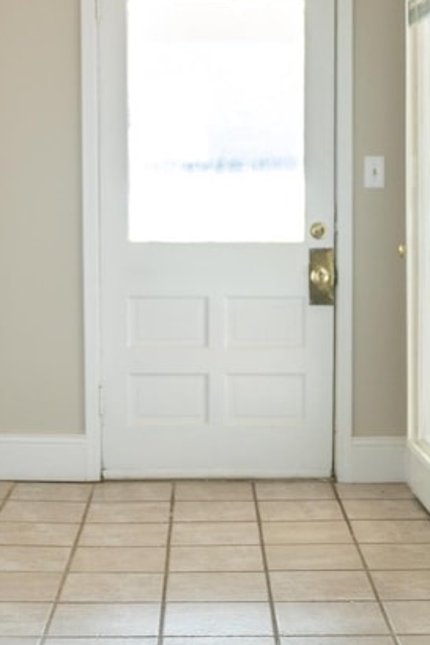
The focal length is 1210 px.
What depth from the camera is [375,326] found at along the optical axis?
4.84 metres

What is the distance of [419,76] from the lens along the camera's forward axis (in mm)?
4435

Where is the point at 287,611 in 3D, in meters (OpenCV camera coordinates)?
(0.20, 0.81, 3.51)

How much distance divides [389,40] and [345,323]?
1.13 m

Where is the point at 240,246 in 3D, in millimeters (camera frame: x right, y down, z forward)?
(100, -305, 4790)

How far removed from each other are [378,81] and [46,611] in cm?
240

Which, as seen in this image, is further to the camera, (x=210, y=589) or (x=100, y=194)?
(x=100, y=194)

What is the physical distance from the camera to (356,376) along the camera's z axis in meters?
4.85

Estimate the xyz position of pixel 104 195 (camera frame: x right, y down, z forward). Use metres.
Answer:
(-0.44, -0.50, 4.75)

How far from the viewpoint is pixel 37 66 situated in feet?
15.3

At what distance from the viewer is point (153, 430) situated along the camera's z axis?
16.1 feet

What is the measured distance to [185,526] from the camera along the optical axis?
4.31 metres

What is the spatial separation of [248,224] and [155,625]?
1.86m

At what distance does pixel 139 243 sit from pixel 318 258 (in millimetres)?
717

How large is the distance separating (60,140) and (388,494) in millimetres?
1871

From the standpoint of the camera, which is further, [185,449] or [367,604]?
[185,449]

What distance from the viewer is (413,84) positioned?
4.54 m

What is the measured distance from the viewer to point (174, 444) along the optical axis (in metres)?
4.92

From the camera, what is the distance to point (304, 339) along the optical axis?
486 centimetres

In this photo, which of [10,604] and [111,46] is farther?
[111,46]

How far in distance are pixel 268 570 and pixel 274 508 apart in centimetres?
67
